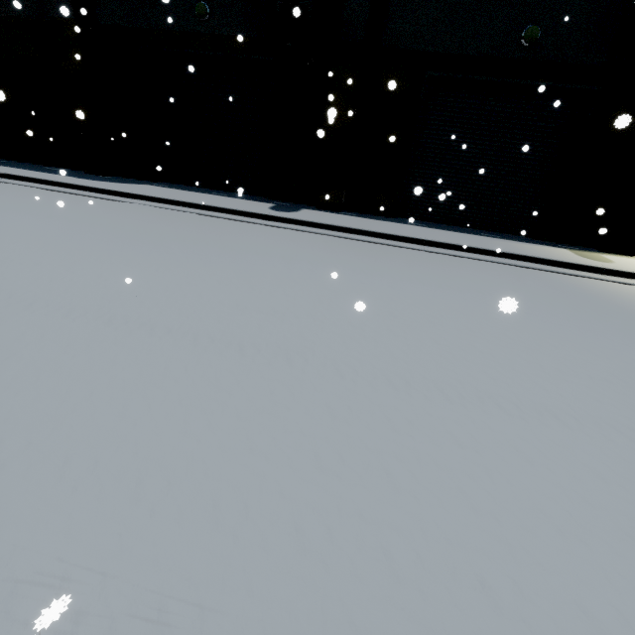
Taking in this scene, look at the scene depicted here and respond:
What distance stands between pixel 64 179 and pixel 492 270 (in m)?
14.9

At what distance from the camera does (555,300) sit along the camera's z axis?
7.00 meters

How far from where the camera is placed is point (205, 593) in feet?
6.31

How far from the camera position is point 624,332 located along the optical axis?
5.89 m

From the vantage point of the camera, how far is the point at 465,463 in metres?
2.94

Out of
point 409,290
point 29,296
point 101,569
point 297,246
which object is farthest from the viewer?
point 297,246

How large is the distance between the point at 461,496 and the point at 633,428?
2586 millimetres

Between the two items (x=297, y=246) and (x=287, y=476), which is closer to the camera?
(x=287, y=476)

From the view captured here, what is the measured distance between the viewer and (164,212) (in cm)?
1002

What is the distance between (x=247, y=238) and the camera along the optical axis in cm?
853

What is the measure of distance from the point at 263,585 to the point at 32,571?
140 cm

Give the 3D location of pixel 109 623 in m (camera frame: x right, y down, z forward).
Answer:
(-1.15, 1.70, 1.76)

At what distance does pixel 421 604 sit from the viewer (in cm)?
200

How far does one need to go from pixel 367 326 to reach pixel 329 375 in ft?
4.68

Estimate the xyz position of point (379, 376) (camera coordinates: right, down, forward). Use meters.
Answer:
(0.77, 0.73, 3.94)

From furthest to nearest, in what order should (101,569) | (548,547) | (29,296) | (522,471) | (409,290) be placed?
1. (409,290)
2. (29,296)
3. (522,471)
4. (548,547)
5. (101,569)

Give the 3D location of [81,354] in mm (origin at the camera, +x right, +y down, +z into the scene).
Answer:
(-2748, 434, 3703)

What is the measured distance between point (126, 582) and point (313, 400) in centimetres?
202

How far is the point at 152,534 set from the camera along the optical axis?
217 cm

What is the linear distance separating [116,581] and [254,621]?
0.87 metres

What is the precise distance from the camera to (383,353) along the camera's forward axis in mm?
4387

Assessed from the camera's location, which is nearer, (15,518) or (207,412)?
(15,518)

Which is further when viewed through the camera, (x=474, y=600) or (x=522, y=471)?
(x=522, y=471)
